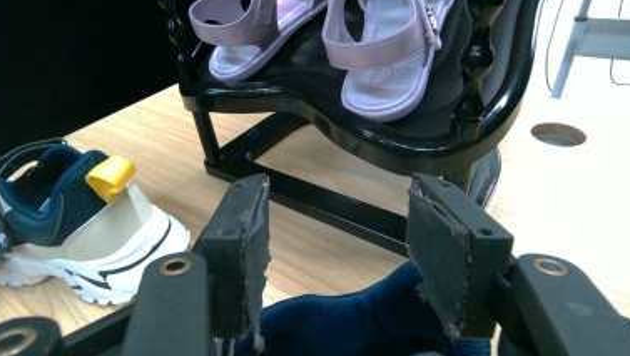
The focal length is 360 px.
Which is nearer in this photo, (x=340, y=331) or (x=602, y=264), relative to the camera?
(x=340, y=331)

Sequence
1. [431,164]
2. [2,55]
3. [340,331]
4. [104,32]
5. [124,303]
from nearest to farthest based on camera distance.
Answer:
[340,331], [431,164], [124,303], [2,55], [104,32]

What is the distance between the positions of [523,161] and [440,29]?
0.177 m

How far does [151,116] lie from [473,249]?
0.532m

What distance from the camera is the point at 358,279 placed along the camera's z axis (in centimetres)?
26.1

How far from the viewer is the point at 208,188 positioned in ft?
1.204

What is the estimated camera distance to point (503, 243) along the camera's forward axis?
72mm

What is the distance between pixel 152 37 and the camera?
44.09 inches

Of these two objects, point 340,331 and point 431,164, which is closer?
point 340,331

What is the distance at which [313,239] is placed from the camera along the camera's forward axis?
0.974 feet

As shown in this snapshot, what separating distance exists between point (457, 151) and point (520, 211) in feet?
0.460

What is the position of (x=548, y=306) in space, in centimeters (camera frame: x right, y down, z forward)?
(3.7, 2.0, 5.7)

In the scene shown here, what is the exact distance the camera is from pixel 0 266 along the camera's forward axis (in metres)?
0.277

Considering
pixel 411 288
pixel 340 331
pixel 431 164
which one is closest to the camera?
pixel 411 288

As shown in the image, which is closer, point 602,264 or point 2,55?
point 602,264

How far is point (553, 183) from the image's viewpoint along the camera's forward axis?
0.321m

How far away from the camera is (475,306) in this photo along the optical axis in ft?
0.249

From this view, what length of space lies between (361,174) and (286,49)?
13.7cm

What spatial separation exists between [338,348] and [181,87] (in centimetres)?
25.4

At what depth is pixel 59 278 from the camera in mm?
290

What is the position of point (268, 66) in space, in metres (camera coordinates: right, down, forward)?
(-0.039, -0.093, 0.303)

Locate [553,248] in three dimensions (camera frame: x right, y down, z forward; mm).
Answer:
(174, 51, 266)

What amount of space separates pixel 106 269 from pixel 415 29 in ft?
0.842
